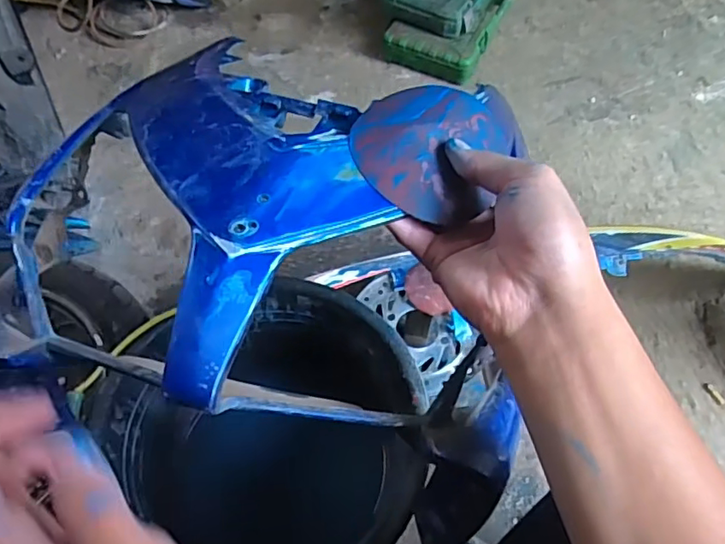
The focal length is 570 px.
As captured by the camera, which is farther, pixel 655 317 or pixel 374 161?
pixel 655 317

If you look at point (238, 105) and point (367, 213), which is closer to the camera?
point (367, 213)

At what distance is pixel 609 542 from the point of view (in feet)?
0.82

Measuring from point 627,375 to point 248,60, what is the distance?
45.28 inches

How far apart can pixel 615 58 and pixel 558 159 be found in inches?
14.49

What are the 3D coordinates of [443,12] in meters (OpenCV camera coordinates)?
(0.164, -0.524, 1.135)

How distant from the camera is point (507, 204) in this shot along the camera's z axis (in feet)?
0.92

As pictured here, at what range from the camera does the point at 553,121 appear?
1119 millimetres

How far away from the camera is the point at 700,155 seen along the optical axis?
108.8 cm

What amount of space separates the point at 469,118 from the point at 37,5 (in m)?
1.26

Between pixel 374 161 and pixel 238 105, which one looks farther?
pixel 238 105

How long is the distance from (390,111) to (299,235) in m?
0.11

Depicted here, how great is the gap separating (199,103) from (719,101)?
46.72 inches

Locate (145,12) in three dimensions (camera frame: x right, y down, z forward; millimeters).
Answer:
(-482, -579, 1284)

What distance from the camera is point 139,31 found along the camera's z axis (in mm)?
1248

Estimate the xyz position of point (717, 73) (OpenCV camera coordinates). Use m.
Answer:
(0.776, -0.434, 1.202)

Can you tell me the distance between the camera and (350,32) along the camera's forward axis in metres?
1.26

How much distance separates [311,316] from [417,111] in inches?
14.66

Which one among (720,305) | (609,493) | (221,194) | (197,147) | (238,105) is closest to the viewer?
(609,493)

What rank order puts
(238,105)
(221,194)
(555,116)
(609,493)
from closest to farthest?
1. (609,493)
2. (221,194)
3. (238,105)
4. (555,116)

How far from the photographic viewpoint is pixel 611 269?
30.16 inches

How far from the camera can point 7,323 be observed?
1.134ft

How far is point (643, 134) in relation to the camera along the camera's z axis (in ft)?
3.61
